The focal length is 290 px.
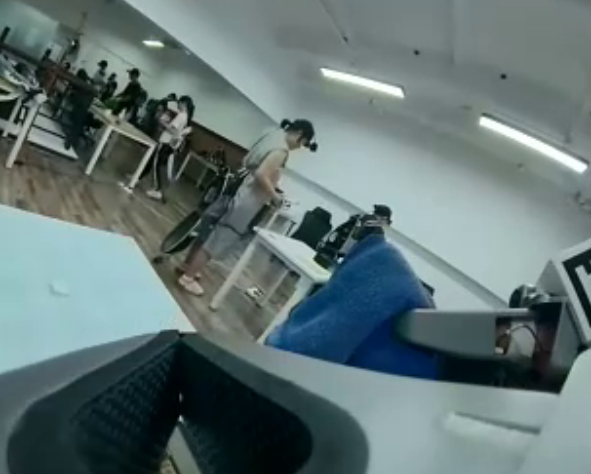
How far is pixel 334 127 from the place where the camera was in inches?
208.43

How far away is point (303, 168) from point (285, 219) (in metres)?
0.997

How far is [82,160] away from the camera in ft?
10.298

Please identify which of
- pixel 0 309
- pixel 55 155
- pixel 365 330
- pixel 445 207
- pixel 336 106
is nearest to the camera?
pixel 365 330

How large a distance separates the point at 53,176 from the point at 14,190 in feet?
2.393

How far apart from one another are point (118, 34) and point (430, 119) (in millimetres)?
5527

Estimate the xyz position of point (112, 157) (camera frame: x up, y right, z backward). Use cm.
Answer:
(133.5, -303.2, -417.3)

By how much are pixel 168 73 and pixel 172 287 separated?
4.702m

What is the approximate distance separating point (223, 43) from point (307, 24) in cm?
129.3

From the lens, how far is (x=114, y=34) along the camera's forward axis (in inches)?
147.75

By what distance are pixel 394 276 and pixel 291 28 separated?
16.482 feet

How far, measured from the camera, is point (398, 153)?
4891 mm

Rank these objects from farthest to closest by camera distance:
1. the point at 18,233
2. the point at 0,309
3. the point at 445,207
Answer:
the point at 445,207 > the point at 18,233 > the point at 0,309

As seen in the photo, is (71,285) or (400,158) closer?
(71,285)

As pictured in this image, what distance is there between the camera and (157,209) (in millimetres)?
3471

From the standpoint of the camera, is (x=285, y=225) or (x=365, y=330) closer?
(x=365, y=330)

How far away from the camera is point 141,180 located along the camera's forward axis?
13.469 feet

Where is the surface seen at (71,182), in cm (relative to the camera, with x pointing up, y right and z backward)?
(52.2, -225.9, -238.2)

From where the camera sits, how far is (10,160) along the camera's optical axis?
1.663 metres

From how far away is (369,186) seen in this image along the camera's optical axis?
5038 mm

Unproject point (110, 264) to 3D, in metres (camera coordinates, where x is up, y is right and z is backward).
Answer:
(-0.076, -0.413, -0.586)

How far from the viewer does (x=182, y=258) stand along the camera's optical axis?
8.934 feet
